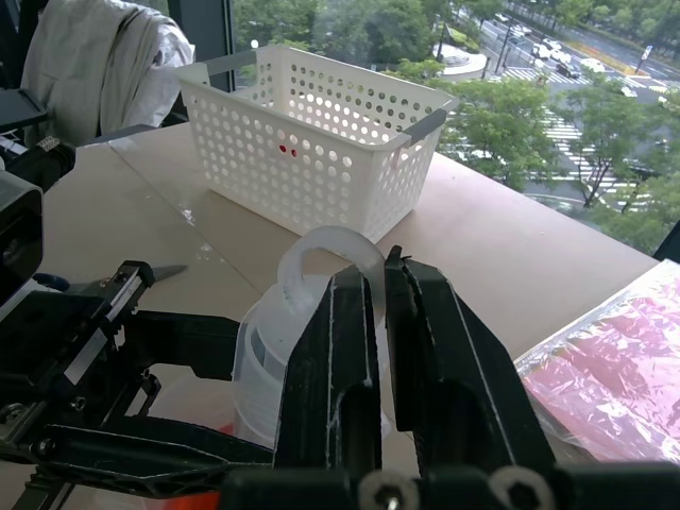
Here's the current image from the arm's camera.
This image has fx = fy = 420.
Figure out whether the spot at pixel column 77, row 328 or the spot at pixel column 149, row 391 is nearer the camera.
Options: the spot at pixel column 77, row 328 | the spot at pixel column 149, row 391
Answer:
the spot at pixel column 77, row 328
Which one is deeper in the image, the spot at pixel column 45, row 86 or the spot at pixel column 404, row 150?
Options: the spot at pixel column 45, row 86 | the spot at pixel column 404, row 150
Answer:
the spot at pixel column 45, row 86
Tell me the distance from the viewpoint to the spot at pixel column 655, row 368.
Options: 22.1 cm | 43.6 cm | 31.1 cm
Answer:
31.1 cm
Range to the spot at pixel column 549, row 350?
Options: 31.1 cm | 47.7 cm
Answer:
31.1 cm
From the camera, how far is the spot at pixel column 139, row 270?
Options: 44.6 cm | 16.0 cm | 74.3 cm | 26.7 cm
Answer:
16.0 cm
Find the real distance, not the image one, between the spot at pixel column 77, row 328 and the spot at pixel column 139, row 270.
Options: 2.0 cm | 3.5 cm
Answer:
3.5 cm
